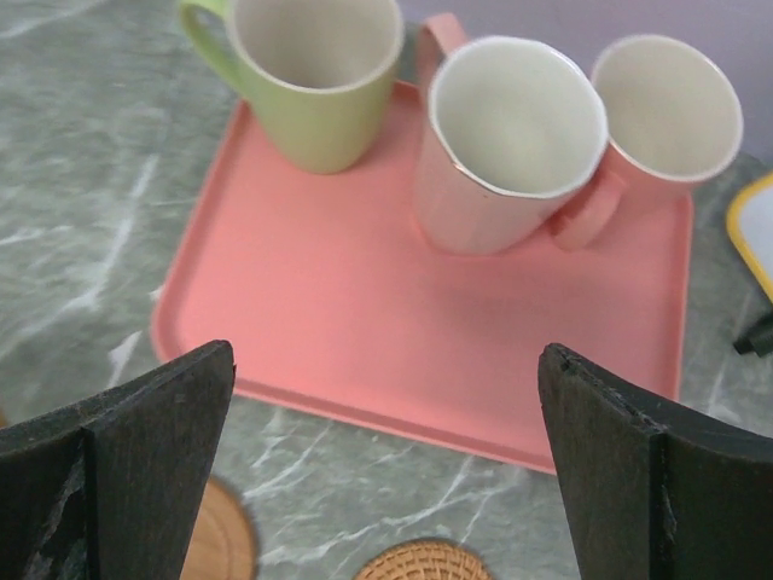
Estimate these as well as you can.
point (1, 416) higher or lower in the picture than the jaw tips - Lower
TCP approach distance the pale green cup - 22.2 centimetres
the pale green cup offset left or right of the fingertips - Left 5.4 centimetres
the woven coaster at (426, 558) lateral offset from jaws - Right 1.7 centimetres
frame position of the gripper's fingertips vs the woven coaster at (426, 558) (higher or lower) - Higher
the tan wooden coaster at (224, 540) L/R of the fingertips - Left
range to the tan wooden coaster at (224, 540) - 26.7 centimetres
